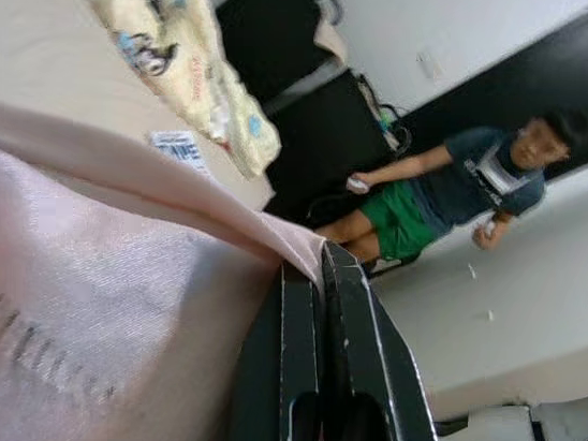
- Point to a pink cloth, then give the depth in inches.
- x=76, y=268, 3.3 inches
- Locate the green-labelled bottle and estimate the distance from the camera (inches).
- Not found.
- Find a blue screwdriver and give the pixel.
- No blue screwdriver visible.
